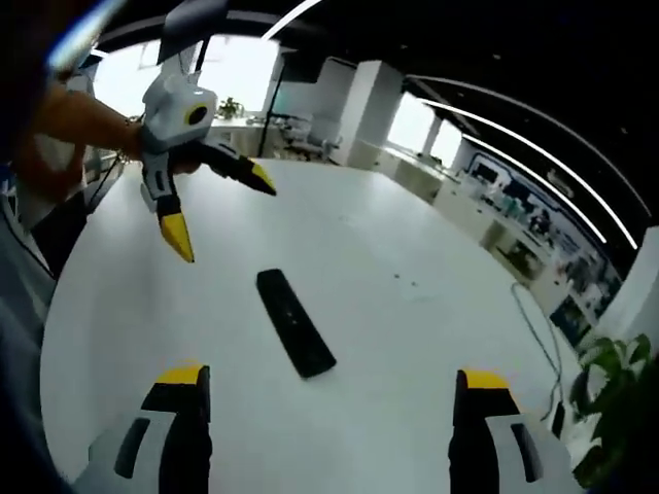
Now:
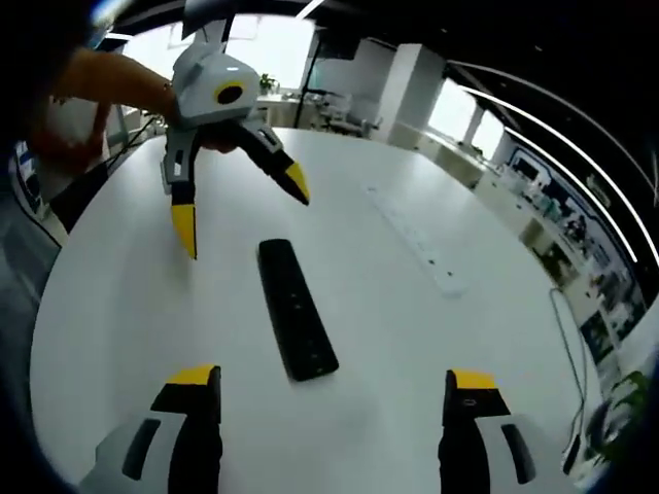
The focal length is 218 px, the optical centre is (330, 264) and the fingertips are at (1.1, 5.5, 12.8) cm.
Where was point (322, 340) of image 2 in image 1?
[320, 344]
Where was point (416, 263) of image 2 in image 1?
[386, 277]
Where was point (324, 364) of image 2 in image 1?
[323, 361]
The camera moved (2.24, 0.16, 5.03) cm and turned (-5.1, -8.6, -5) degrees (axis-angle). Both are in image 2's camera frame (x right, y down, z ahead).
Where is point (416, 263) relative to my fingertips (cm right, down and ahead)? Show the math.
Same point in image 1: (386, 277)
Lens distortion: small
With the camera's turn undone = (386, 277) rotated by (5.1, 8.6, 5) degrees = (422, 264)
Shift in x = 422 - 416 = 6 px, too small to triangulate
Depth by eye: about 28.7 cm
Right of the camera: about 11.9 cm
Down from the camera: about -0.1 cm
From the fingertips = (right, down, depth) - fingertips = (11.9, -0.1, 28.7) - (1.1, 5.5, 12.8) = (10.8, -5.6, 15.9) cm
Would the fingertips close on that exact spot? no
